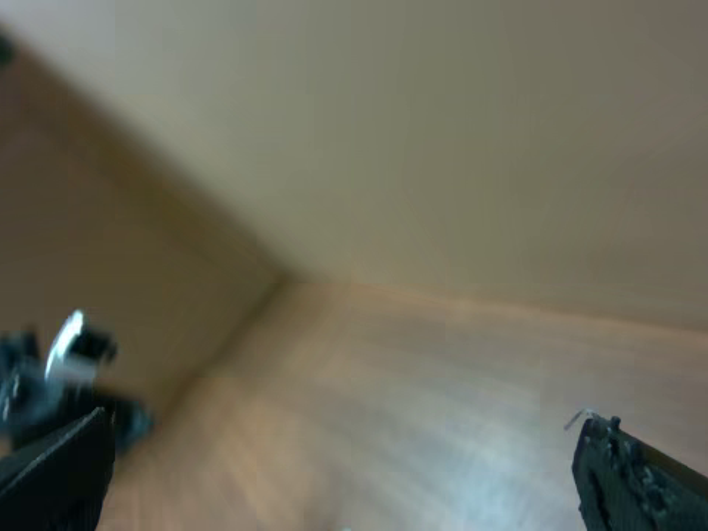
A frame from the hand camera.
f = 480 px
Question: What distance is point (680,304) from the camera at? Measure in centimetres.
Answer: Maybe 39.0 centimetres.

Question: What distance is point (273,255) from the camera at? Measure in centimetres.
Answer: Maybe 106.4 centimetres.

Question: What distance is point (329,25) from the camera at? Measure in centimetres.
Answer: Maybe 36.8 centimetres.

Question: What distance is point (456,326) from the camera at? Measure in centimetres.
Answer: Maybe 59.5 centimetres.

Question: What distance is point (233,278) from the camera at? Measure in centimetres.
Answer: Maybe 109.9 centimetres.

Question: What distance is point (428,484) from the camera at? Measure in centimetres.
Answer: Maybe 46.9 centimetres.

